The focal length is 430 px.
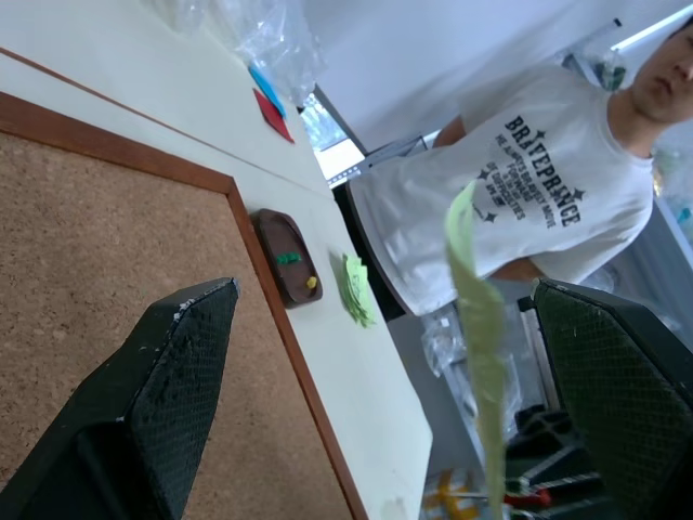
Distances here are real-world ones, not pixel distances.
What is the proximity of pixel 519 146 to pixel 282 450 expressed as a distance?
2.614 ft

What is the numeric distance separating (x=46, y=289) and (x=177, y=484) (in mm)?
114

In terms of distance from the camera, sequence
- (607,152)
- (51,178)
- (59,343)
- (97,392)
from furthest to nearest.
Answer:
1. (607,152)
2. (51,178)
3. (59,343)
4. (97,392)

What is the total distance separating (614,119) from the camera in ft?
2.714

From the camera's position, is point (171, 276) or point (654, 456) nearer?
point (654, 456)

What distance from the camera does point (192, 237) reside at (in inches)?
9.69

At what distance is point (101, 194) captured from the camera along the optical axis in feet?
0.626

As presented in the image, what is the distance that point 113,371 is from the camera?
62 mm

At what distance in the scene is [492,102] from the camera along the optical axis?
3.030 feet

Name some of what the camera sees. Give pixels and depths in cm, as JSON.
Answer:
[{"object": "white T-shirt", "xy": [520, 207], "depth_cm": 85.9}, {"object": "green pushpin", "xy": [287, 259], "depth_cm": 36.3}, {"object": "tray", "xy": [272, 232], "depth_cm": 35.9}, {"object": "yellow pushpin", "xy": [311, 282], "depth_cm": 38.9}]

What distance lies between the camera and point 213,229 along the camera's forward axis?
10.82 inches

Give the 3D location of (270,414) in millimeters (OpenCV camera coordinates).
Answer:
(-44, 89, 248)

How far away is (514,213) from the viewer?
862 millimetres

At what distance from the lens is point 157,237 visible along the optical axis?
8.51 inches

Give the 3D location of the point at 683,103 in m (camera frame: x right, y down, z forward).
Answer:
(0.602, -0.281, 0.751)

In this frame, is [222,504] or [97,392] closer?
[97,392]

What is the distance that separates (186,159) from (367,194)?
669 mm

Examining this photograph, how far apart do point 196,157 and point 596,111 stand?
833 millimetres
